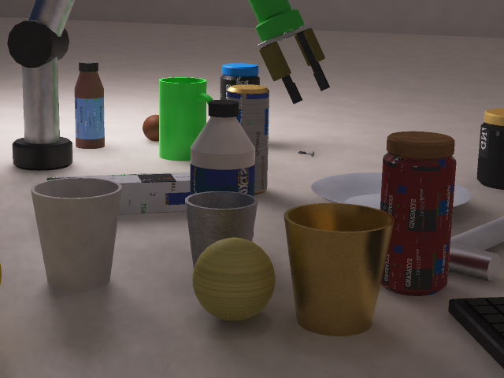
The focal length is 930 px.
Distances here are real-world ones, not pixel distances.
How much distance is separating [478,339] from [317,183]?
45.3 centimetres

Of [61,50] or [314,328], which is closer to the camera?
[314,328]

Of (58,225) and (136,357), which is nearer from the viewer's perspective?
(136,357)

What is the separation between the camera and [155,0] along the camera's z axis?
421.2 cm

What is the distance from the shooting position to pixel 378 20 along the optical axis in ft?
12.94

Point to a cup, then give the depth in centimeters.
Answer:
(77, 230), 80.2 centimeters

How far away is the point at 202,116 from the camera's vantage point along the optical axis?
136.6 cm

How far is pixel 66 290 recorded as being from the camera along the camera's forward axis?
82.4cm

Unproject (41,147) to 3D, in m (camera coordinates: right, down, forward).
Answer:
(-0.289, -0.057, 1.274)

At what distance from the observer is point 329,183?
1165 mm

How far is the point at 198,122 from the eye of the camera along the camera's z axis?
1.36 meters

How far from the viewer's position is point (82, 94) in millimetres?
1415

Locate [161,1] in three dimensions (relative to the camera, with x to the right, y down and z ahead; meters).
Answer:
(-0.411, -0.850, 4.205)

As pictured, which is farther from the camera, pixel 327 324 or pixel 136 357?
pixel 327 324

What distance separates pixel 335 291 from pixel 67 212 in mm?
242

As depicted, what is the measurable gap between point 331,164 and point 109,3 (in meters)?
3.13

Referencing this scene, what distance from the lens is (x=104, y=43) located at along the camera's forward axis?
3.19 m

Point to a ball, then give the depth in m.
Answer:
[151, 127], 1.483 m

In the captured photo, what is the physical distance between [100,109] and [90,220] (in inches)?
25.66
